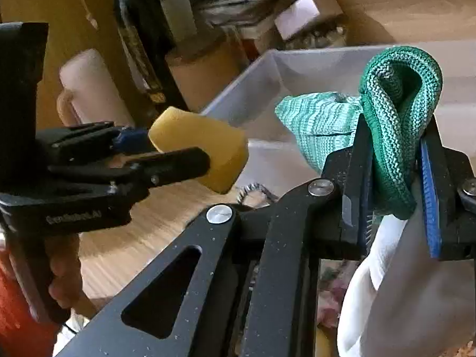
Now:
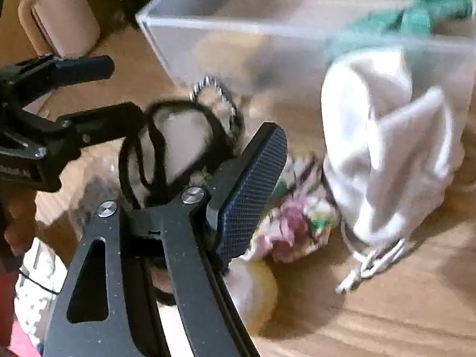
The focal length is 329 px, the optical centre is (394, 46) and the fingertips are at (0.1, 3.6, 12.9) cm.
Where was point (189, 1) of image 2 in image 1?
[228, 116]
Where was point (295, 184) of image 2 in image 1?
[338, 270]
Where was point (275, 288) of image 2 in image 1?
[328, 350]
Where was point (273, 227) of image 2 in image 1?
[323, 301]
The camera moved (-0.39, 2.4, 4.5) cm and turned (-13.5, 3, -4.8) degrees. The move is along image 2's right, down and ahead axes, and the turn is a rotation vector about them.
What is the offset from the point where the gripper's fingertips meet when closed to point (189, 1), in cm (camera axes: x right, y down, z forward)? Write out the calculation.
Match in image 1: (228, 116)
Lens distortion: too large to triangulate
Estimated depth ≈ 24.9 cm
Right of the camera ≈ -18.2 cm
Down from the camera ≈ -3.9 cm
Offset = (right, down, depth) − fingertips = (-18.2, -3.9, 24.9) − (0.1, 3.6, 12.9) = (-18.3, -7.5, 12.0) cm
Is that point where the fingertips would close? no
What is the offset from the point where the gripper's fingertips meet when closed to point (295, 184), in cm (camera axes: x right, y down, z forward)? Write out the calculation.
Match in image 1: (338, 270)
Lens distortion: too large to triangulate
Estimated depth ≈ 15.3 cm
Right of the camera ≈ -5.1 cm
Down from the camera ≈ 7.1 cm
Offset = (right, down, depth) − fingertips = (-5.1, 7.1, 15.3) − (0.1, 3.6, 12.9) = (-5.2, 3.5, 2.4) cm
Is that point where the fingertips would close? no
